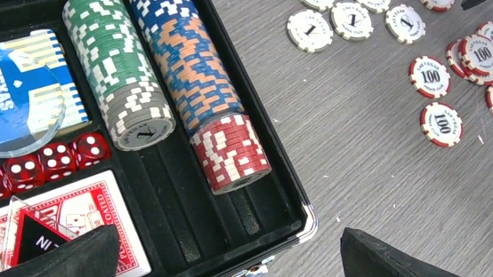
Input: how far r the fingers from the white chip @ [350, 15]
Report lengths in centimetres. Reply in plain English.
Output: I estimate 26.4 cm.
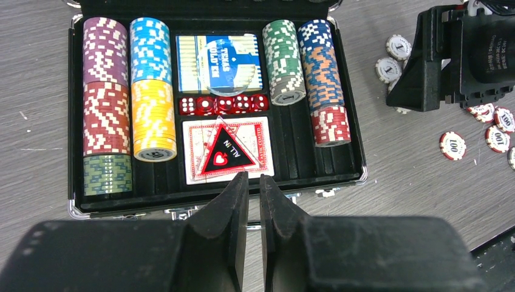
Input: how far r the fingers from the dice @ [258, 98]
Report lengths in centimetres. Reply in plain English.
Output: I estimate 15.8 cm.
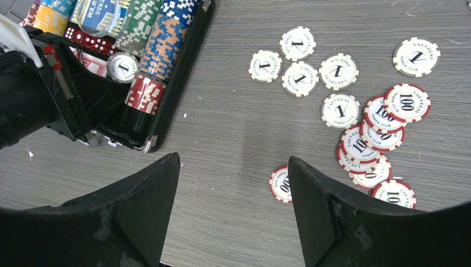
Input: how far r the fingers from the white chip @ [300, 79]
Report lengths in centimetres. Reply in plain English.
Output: I estimate 15.6 cm.
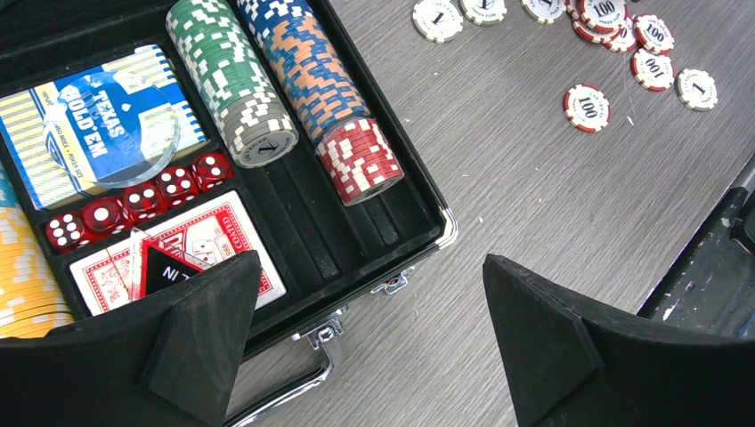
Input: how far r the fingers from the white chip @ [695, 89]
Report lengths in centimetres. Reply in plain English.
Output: I estimate 34.6 cm.
